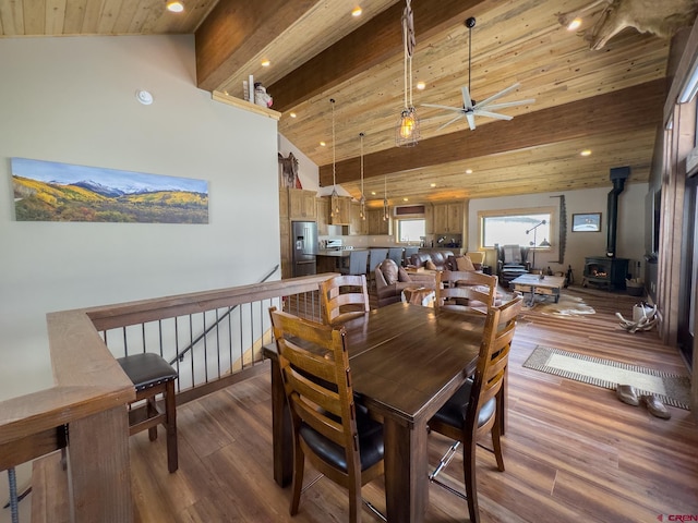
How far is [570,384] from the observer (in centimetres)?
273

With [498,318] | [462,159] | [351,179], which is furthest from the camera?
[351,179]

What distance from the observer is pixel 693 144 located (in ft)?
10.7

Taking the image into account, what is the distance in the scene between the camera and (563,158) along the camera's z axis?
21.4ft

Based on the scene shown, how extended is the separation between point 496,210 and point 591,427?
754 centimetres

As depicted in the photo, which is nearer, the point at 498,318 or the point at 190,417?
the point at 498,318

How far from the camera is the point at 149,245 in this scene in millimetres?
3045

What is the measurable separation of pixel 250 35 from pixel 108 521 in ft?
9.83

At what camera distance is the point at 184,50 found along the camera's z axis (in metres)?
3.19

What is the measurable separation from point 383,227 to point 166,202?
27.0 ft

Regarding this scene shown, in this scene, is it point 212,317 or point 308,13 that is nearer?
point 308,13

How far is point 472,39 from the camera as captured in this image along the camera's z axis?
13.1 ft

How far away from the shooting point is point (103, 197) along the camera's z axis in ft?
9.05

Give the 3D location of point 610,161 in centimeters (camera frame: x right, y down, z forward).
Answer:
(559, -214, 646)

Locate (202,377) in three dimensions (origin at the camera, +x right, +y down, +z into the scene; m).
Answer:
(-1.76, 1.39, 3.61)

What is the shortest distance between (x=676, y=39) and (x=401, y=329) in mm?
4775

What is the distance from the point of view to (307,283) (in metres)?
2.79

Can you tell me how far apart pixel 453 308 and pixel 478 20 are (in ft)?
11.6

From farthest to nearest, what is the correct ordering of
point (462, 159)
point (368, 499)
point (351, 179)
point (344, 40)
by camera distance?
1. point (351, 179)
2. point (462, 159)
3. point (344, 40)
4. point (368, 499)

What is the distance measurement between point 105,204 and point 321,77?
3.21 metres

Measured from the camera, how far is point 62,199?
2.57 metres

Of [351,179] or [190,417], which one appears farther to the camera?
[351,179]

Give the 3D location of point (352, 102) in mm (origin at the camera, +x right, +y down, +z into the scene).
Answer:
(72, -3012, 5730)
